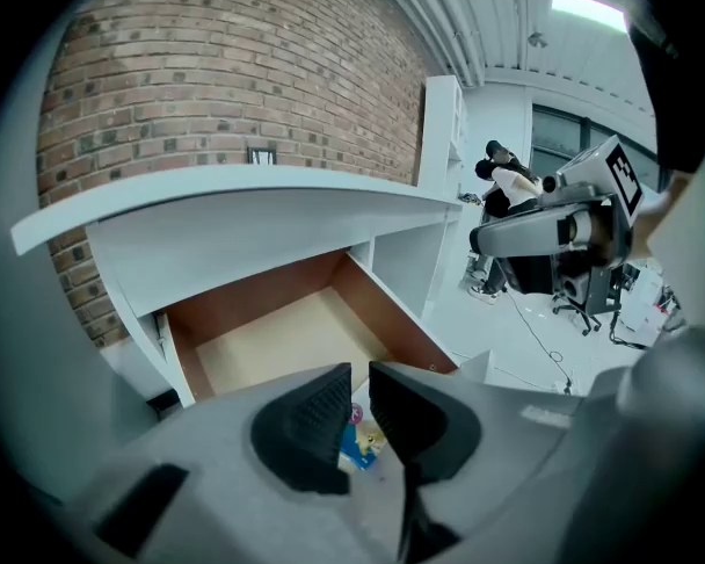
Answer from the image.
<question>Has the point at [437, 171] got more than 2 meters of space between it and the camera?</question>
<answer>Nope.</answer>
<question>What is the depth value of the point at [407, 284]? Report lengths in metres.</question>
<answer>0.874</answer>
<question>What distance is the point at [451, 387] from the camera at? Report lengths in metres.</question>
<answer>0.062</answer>
<question>Depth to the point at [238, 239], please. Report lengths in metres.</question>
<answer>0.135</answer>
<question>How far away does the point at [438, 141] sit from the point where this was shot? Report lengths in metres.</question>
<answer>1.152</answer>
<question>Would the point at [283, 398] be farther from the viewpoint than the point at [202, 203]?</question>
<answer>Nope.</answer>
<question>need distance the point at [407, 284] to the point at [451, 387]
Report lengths in metres.</question>
<answer>0.848</answer>
